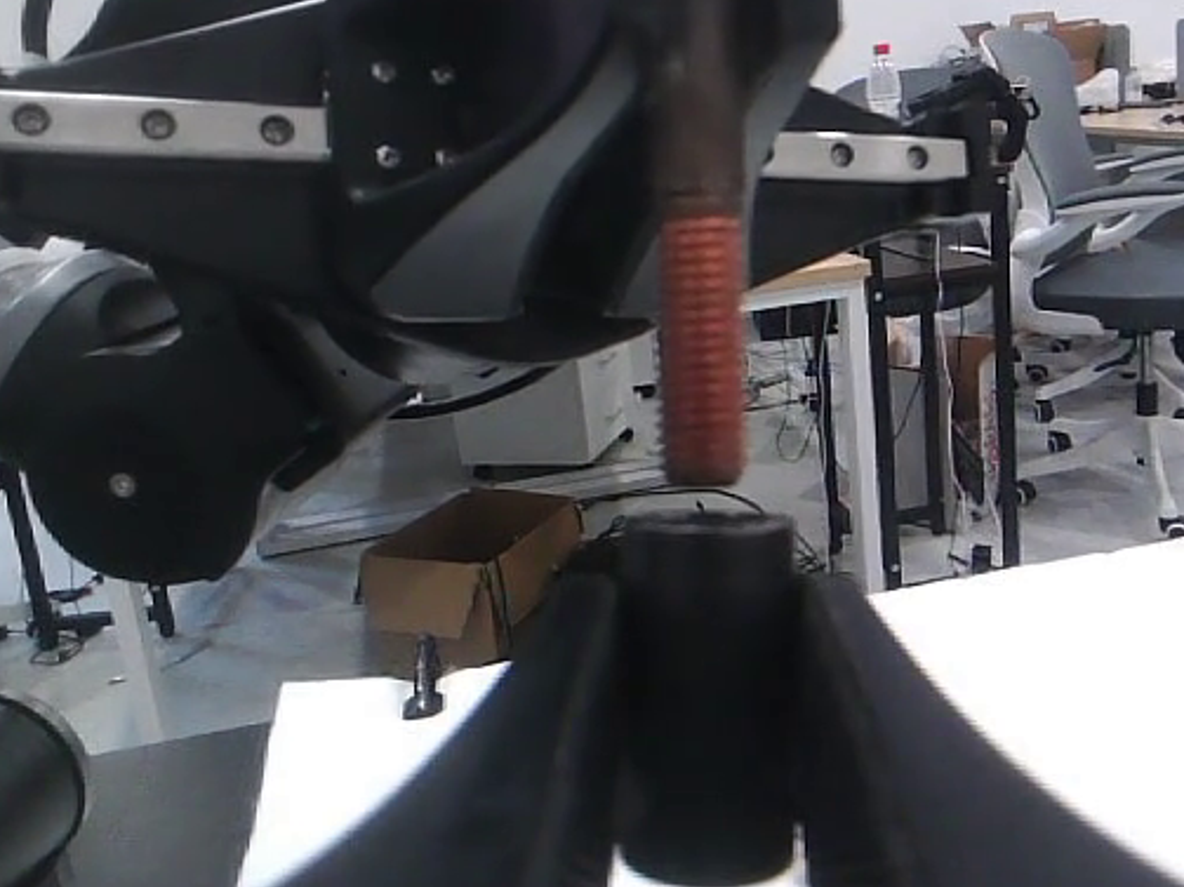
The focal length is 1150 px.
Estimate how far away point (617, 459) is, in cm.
304.0
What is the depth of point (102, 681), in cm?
213.8
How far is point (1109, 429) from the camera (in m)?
2.723
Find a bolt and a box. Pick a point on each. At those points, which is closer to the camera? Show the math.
Bolt: at (31, 121), depth ≈ 15.5 cm
Box: at (464, 572), depth ≈ 189.0 cm
Compare the depths: 15.5 < 189.0
Closer: bolt
